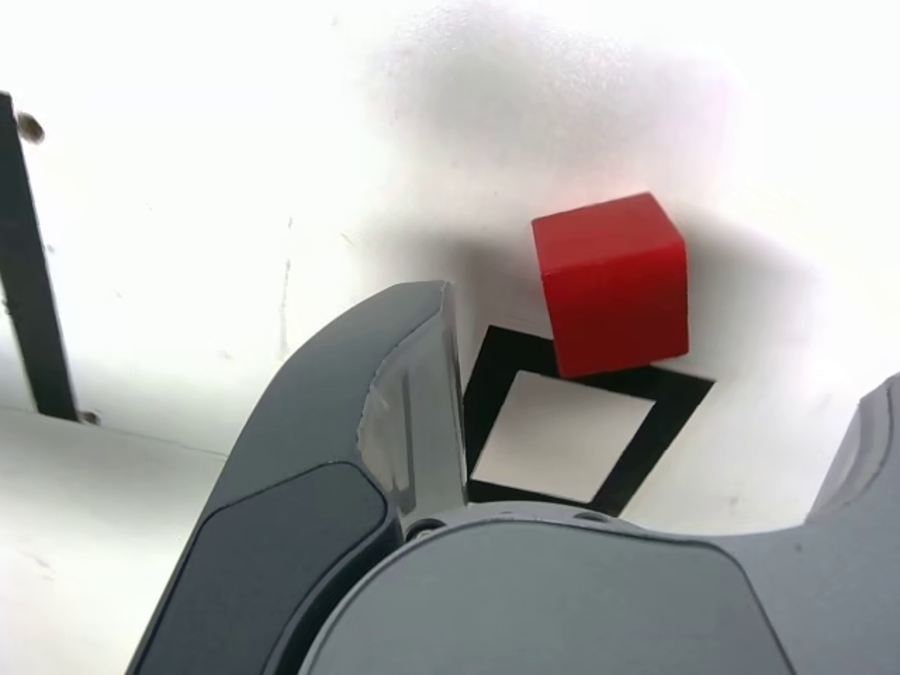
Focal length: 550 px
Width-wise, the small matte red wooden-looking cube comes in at 40 mm.
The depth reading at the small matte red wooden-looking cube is 155 mm.
